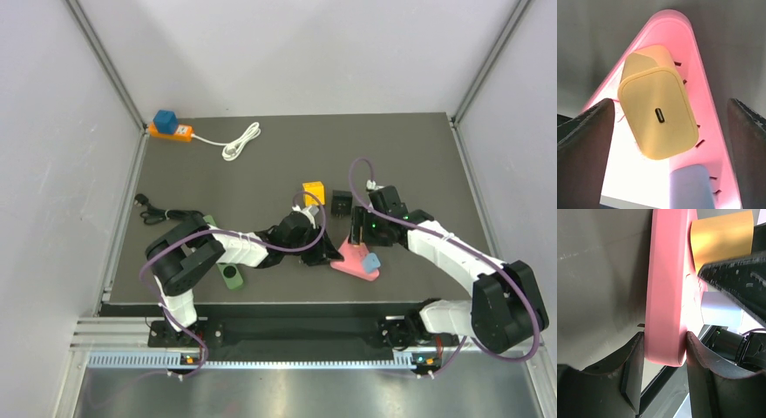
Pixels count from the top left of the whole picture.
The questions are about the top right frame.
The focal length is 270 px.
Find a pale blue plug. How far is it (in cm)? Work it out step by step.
Location: (694, 199)
Edges: (670, 197), (713, 197)
Span in the image = 713 − 670 = 43 px
Actual span ≈ 2.6 cm
Depth = focal length × actual span / span in the image = 270 × 2.6 / 43 = 16.3 cm
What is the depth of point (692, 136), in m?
0.128
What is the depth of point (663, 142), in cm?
12.8
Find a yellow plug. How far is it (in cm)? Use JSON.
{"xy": [658, 109], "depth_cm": 12.3}
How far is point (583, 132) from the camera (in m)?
0.098
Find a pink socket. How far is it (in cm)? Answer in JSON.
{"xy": [671, 27], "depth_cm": 14.7}
